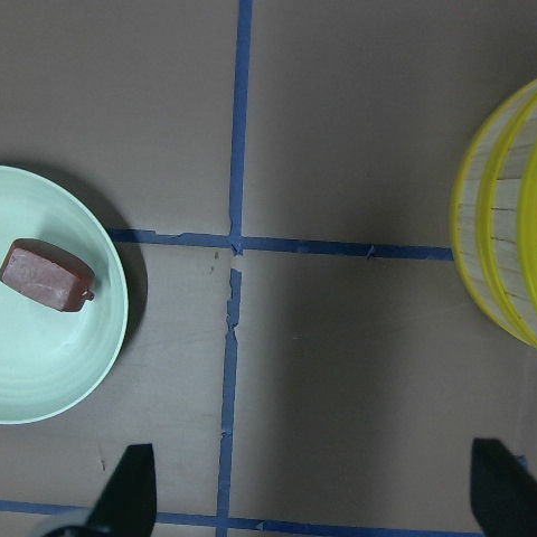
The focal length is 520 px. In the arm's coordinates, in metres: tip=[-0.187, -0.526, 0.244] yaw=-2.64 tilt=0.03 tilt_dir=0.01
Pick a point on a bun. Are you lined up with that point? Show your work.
Bun: at (46, 275)
Where the gripper would land: (294, 309)
Gap right in the image ~ -0.178 m
Gap up in the image ~ 0.036 m
Image right, in the arm's axes = (cos(yaw), sin(yaw)) = (cos(-2.64), sin(-2.64)) = (-0.877, -0.481)
Image up, in the arm's axes = (-sin(yaw), cos(yaw)) = (0.481, -0.877)
Move = gap right * image right + gap up * image up = -0.178 * (-0.877, -0.481) + 0.036 * (0.481, -0.877) = (0.173, 0.054) m
Target = tip + move = (-0.187, -0.526) + (0.173, 0.054) = (-0.014, -0.472) m
Length of the move = sqrt(0.173**2 + 0.054**2) = 0.181 m
Lined up (within 0.02 m)? 0.181 >= 0.02, so no
